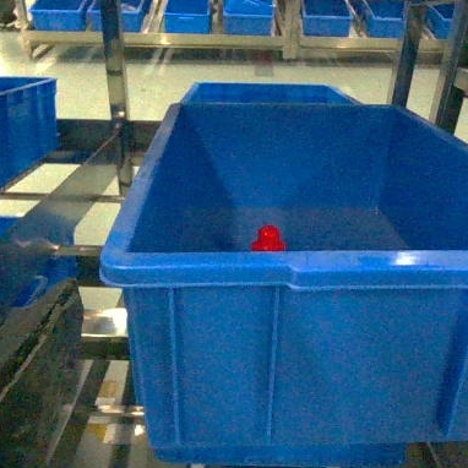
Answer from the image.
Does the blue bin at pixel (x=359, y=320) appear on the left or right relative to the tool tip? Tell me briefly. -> I'm going with right.
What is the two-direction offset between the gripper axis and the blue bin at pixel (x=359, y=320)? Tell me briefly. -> Move the gripper 2.5 inches right and 6.3 inches down.
